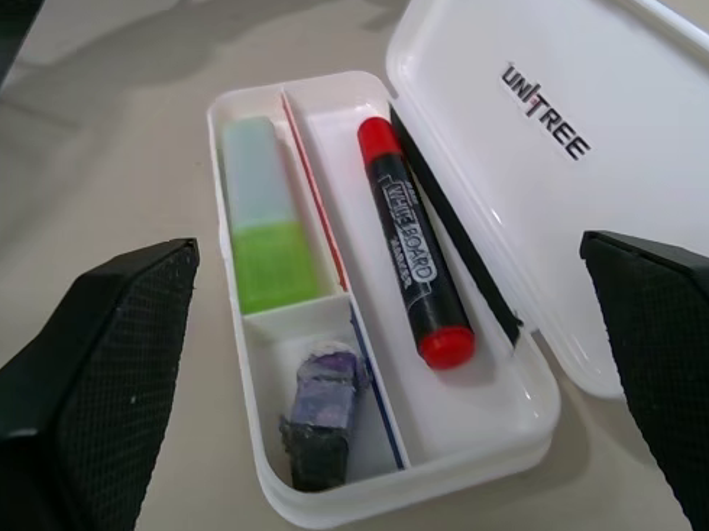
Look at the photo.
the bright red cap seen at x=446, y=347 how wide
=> 1.4cm
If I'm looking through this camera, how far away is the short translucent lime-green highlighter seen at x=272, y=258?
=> 18.0cm
